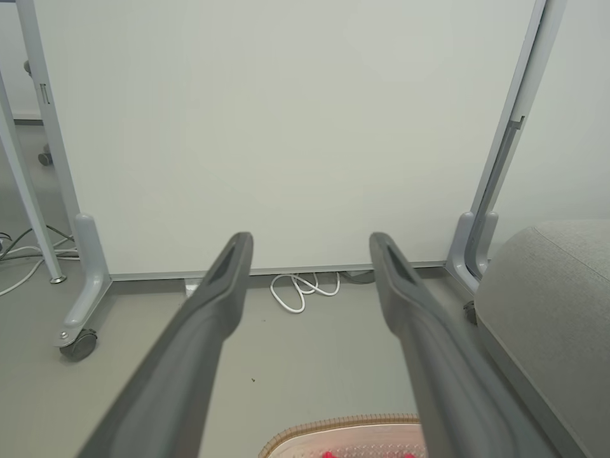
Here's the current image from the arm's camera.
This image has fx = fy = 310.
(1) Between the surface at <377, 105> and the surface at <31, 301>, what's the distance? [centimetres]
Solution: 98.4
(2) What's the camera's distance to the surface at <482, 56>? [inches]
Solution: 25.2
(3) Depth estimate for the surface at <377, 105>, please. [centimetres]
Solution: 66.6
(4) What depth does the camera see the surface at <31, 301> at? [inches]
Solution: 31.6
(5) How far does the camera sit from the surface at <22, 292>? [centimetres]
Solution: 83.0
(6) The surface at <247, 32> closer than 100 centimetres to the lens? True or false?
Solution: true
